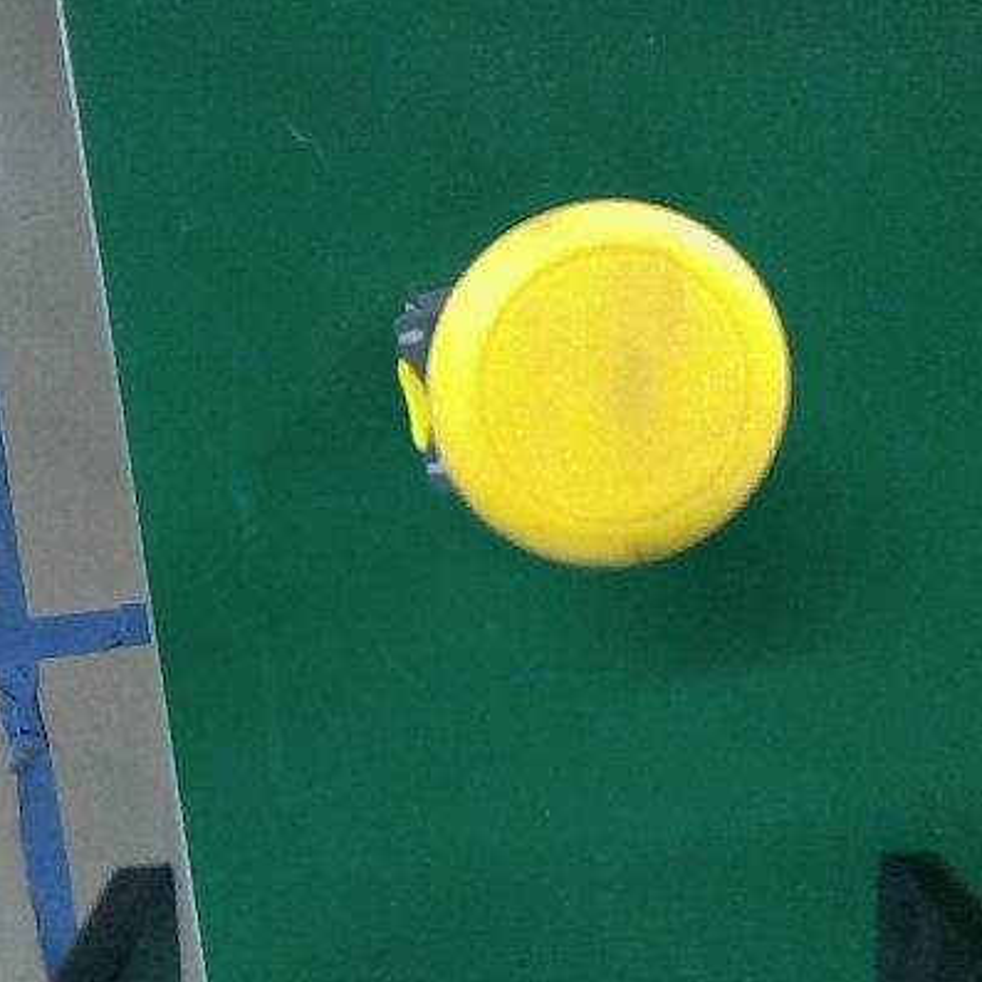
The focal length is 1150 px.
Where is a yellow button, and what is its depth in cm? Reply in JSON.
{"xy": [609, 352], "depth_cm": 13.7}
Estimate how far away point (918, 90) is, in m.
0.186
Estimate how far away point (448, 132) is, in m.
0.185
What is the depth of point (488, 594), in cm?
19.5
